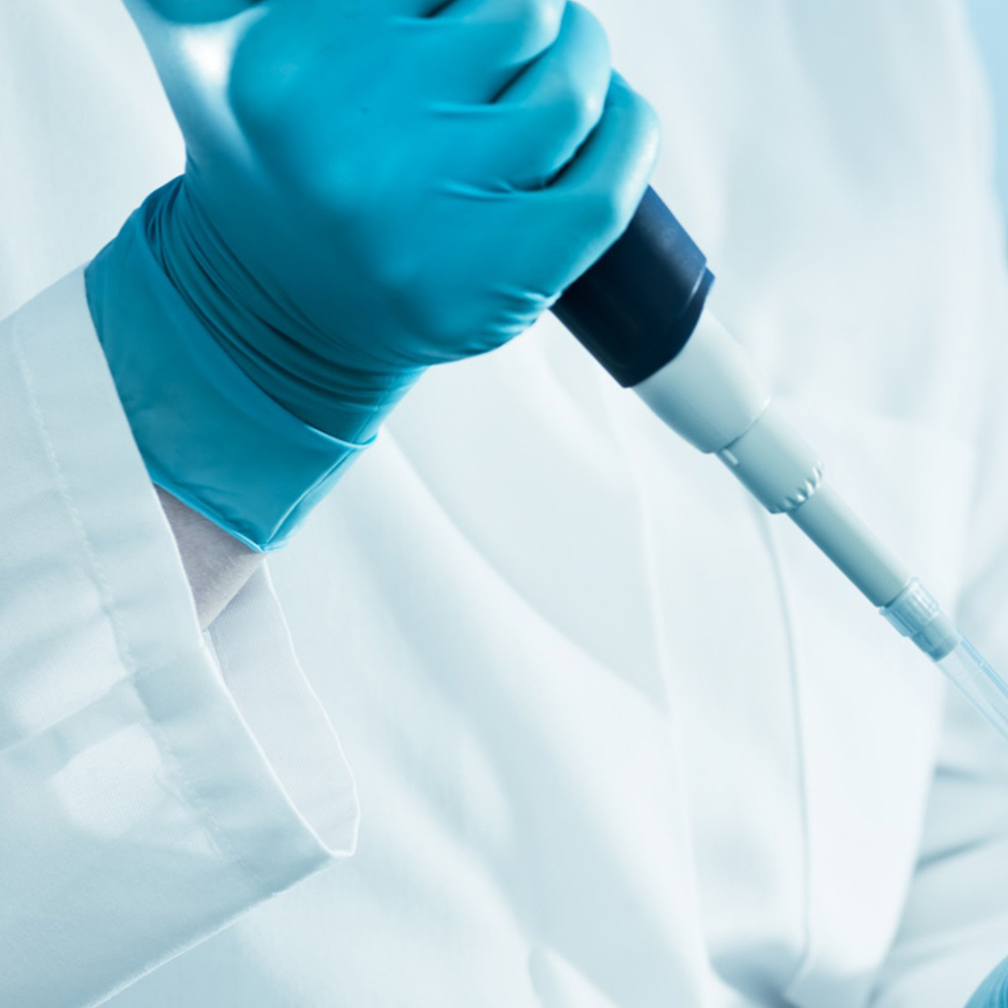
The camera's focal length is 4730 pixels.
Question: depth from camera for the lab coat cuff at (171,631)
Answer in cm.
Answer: approx. 110.8 centimeters

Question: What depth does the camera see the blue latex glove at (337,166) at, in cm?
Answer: approx. 108.4 centimeters

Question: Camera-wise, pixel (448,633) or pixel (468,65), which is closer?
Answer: pixel (468,65)

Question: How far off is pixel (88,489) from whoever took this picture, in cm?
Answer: approx. 110.1 centimeters

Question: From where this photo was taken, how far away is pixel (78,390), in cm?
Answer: approx. 110.3 centimeters

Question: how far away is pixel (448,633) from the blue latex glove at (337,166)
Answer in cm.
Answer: approx. 30.7 centimeters

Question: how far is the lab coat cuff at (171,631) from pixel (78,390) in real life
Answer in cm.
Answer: approx. 6.0 centimeters

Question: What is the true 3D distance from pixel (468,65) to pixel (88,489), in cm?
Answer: approx. 13.3 centimeters

